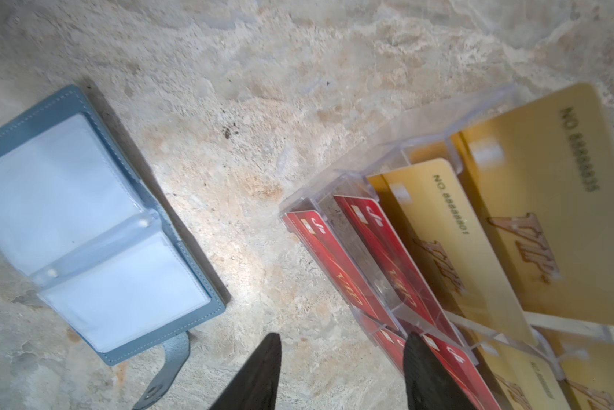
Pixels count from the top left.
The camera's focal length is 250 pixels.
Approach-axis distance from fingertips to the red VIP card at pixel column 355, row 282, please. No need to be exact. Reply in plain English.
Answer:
Approximately 5 cm.
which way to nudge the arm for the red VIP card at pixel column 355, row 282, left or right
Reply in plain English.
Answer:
I'm going with right.
